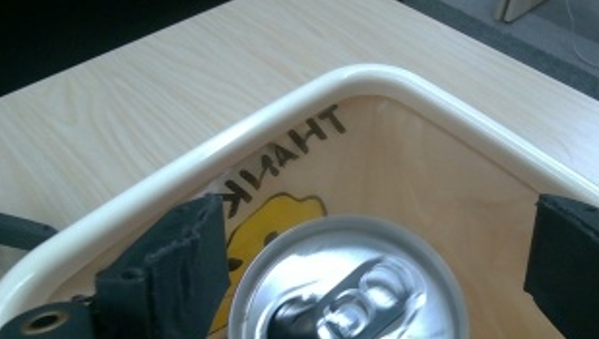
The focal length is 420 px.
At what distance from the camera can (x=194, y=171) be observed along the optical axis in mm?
138

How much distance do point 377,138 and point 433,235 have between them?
51 millimetres

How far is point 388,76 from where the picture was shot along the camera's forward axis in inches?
6.24

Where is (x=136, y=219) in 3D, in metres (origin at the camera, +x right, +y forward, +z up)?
(-0.049, 0.132, -0.016)

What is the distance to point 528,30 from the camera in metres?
1.595

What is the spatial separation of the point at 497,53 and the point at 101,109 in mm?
381

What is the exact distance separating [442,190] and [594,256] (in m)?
0.096

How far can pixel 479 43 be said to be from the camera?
1.403 feet

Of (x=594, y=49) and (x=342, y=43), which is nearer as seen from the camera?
(x=342, y=43)

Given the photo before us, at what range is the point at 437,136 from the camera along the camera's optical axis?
156mm

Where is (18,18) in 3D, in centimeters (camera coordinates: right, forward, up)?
(-45.5, 73.8, 24.5)

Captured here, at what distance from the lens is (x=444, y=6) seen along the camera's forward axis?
5.667 feet

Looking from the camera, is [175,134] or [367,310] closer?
[367,310]

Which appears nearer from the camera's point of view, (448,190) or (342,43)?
(448,190)

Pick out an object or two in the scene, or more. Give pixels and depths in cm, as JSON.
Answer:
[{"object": "drink can", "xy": [346, 320], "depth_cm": 9.0}]

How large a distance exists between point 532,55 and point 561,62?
0.104m

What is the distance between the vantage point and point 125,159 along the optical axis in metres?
0.347

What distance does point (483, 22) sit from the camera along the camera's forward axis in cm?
164.0
